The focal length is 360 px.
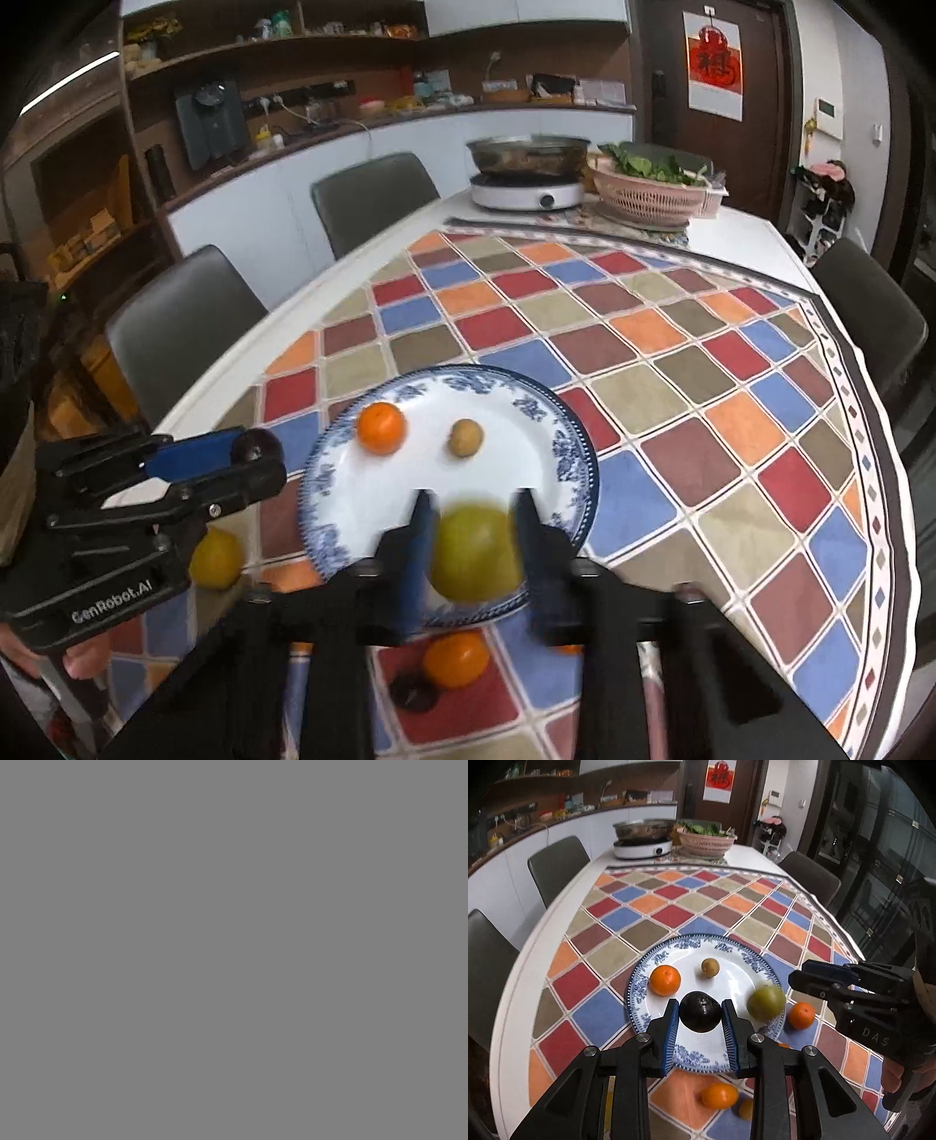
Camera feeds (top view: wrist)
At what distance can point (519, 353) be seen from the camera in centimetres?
34.8

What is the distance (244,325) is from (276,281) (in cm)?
31.1

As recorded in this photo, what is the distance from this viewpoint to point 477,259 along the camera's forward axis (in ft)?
1.675

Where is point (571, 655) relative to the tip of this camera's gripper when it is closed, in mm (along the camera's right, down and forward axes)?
(55, 108, 35)

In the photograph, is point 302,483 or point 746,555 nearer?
point 746,555

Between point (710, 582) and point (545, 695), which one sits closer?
point (545, 695)

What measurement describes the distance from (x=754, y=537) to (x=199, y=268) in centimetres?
103.3

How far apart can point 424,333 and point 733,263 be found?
0.532 meters

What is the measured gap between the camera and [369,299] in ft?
1.524

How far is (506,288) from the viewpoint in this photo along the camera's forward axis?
44.0cm

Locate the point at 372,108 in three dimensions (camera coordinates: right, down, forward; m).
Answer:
(-0.473, -1.368, 1.212)

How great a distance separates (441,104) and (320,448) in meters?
2.118

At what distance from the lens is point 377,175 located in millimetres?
775

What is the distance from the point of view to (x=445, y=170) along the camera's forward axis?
4.914 ft

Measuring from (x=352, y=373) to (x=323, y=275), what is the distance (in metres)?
0.305

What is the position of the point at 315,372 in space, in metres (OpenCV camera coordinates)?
(-0.174, -0.034, 0.369)

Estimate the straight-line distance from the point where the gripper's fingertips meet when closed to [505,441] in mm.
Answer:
145

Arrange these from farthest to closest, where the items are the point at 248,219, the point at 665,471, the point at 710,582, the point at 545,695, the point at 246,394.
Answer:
the point at 248,219 → the point at 246,394 → the point at 665,471 → the point at 710,582 → the point at 545,695

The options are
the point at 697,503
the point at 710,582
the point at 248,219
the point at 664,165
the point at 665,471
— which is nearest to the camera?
the point at 710,582

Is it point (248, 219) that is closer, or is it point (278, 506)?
point (278, 506)

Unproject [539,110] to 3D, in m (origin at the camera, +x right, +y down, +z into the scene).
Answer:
(0.322, -1.435, 1.322)

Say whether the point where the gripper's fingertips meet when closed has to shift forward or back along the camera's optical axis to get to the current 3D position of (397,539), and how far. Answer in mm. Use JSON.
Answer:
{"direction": "back", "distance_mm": 34}

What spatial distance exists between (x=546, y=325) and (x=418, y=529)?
0.314 meters

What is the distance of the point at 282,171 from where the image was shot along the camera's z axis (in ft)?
2.678

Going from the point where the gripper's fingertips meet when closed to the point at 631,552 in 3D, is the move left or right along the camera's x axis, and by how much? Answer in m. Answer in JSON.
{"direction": "right", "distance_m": 0.100}

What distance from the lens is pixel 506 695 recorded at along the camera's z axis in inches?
6.01

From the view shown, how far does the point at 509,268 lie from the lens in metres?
0.480
